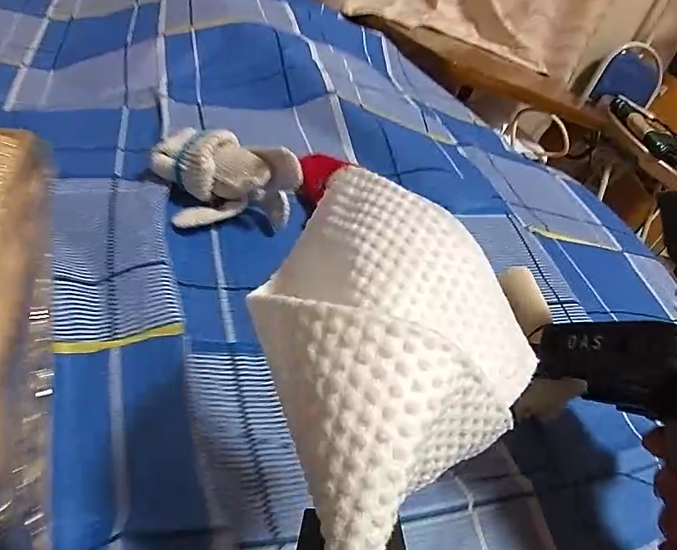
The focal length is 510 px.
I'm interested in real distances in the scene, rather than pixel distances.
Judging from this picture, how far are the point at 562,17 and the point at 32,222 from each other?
151.7 cm

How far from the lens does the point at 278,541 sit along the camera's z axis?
0.612ft

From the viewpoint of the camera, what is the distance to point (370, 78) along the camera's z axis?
0.594m

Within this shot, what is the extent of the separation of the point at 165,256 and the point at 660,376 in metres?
0.260

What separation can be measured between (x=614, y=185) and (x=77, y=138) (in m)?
1.959

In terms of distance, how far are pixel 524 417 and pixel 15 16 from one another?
0.784 m

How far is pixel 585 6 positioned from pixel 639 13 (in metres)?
0.615

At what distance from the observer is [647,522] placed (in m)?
0.253

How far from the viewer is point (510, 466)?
0.255 meters

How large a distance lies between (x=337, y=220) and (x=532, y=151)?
3.695 ft

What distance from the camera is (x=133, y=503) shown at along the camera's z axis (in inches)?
6.75

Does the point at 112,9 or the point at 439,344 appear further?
the point at 112,9

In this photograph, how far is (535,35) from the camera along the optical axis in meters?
1.272

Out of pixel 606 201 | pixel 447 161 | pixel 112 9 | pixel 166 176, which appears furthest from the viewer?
pixel 606 201

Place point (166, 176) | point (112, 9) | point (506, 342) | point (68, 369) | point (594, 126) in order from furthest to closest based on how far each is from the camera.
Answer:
1. point (594, 126)
2. point (112, 9)
3. point (166, 176)
4. point (68, 369)
5. point (506, 342)

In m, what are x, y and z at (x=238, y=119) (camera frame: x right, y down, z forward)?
(-0.094, -0.153, 0.472)

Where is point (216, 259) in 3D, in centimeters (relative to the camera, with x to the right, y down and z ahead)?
(-7.6, -1.1, 31.4)

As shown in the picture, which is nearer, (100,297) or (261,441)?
(261,441)

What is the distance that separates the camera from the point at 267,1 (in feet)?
2.186

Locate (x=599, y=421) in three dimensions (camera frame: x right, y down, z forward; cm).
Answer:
(18.0, 9.3, 30.8)

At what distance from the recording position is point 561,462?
0.269m

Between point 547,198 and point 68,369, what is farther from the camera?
point 547,198

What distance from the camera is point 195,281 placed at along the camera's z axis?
0.958ft
